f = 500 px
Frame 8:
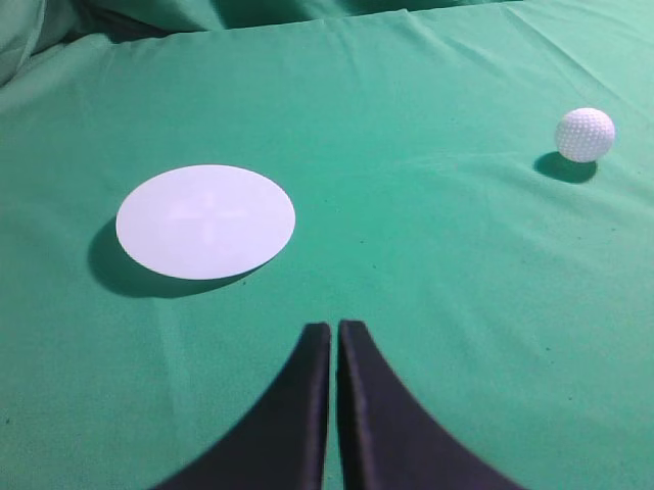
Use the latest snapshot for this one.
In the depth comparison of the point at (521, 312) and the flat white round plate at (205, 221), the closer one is the point at (521, 312).
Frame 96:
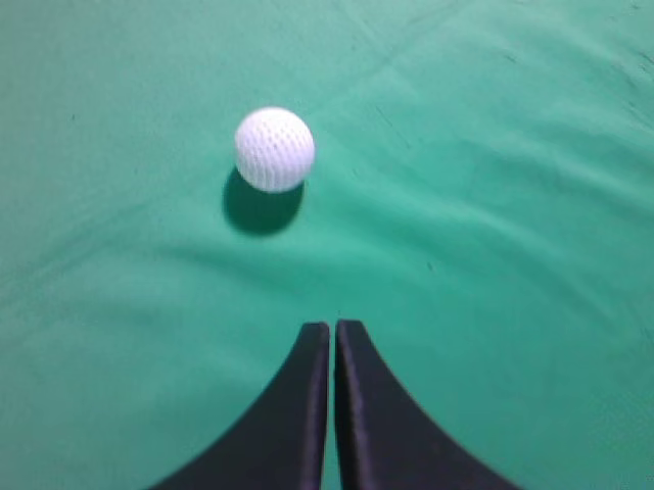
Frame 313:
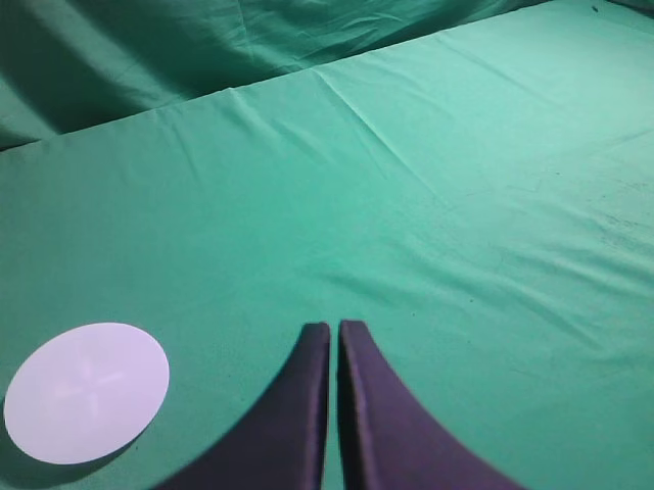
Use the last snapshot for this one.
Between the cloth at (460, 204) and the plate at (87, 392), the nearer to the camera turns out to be the plate.
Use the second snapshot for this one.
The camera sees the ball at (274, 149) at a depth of 22.8 cm.
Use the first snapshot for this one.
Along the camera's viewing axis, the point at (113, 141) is 44.5 cm out.
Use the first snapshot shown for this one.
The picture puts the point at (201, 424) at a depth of 23.7 cm.
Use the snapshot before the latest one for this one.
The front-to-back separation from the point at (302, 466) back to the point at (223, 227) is 19.5 cm.
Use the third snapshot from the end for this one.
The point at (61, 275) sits 31.7 cm from the camera.
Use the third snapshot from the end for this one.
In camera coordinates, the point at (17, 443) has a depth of 23.4 cm.
